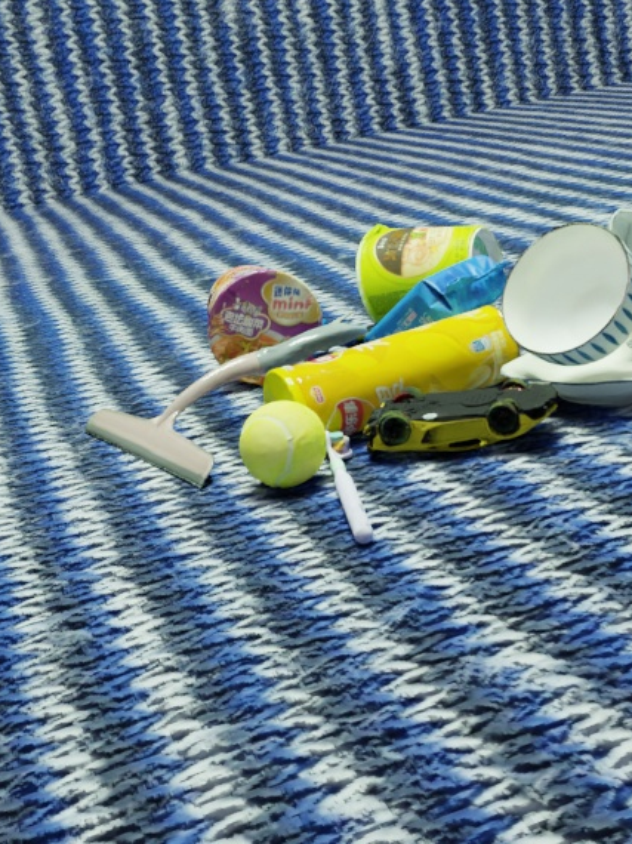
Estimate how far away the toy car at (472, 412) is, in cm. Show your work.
Edges: (366, 434), (556, 404)
Actual size parallel to the image plane ≈ 14.8 cm
Apparent size = √((556 − 366)² + (434 − 404)²) = 192 px
Focal length ≈ 1360 px
Distance from the camera = focal length × actual size ÷ apparent size = 1360 × 14.8 ÷ 192 = 104.8 cm
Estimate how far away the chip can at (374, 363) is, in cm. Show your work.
Edges: (266, 403), (507, 331)
Actual size parallel to the image plane ≈ 21.0 cm
Apparent size = √((507 − 266)² + (403 − 331)²) = 252 px
Distance from the camera = focal length × actual size ÷ apparent size = 1360 × 21.0 ÷ 252 = 113.3 cm
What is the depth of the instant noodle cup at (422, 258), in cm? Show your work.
Edges: (359, 292), (489, 227)
Actual size parallel to the image plane ≈ 14.7 cm
Apparent size = √((489 − 359)² + (292 − 227)²) = 145 px
Distance from the camera = focal length × actual size ÷ apparent size = 1360 × 14.7 ÷ 145 = 137.9 cm
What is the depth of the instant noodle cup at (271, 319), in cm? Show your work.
Edges: (207, 335), (315, 296)
Actual size parallel to the image plane ≈ 11.2 cm
Apparent size = √((315 − 207)² + (335 − 296)²) = 115 px
Distance from the camera = focal length × actual size ÷ apparent size = 1360 × 11.2 ÷ 115 = 132.5 cm
